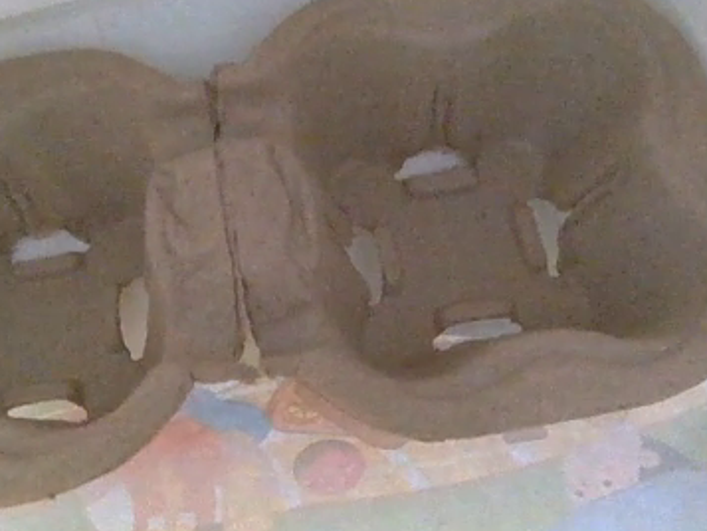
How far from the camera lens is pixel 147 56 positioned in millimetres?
212

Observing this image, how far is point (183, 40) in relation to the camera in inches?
8.38

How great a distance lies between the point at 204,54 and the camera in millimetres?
214

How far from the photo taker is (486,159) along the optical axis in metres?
0.217

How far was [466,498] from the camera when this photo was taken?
0.227m

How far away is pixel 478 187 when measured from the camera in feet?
0.712

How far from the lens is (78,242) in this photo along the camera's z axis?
0.201 metres

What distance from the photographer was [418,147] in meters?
0.213

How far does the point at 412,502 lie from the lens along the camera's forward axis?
0.738 ft

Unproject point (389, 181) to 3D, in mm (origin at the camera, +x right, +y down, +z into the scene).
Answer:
(10, -23, 215)
